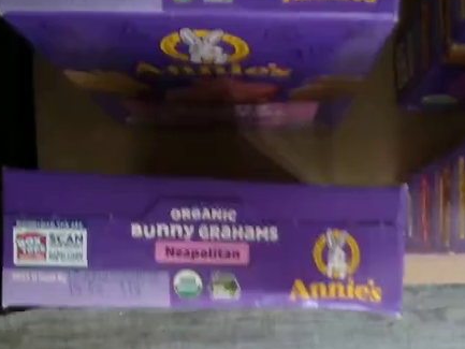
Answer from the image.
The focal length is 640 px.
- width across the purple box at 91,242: 0.043 meters
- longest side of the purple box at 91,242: 0.135 meters
